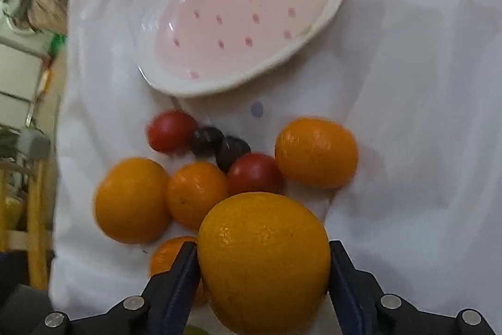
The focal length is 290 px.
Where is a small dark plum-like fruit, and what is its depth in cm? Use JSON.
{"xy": [233, 148], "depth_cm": 18.2}
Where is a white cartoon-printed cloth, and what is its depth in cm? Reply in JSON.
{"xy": [480, 53], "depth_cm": 12.1}
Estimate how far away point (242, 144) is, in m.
0.183
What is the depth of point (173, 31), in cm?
24.4
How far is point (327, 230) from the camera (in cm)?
14.9
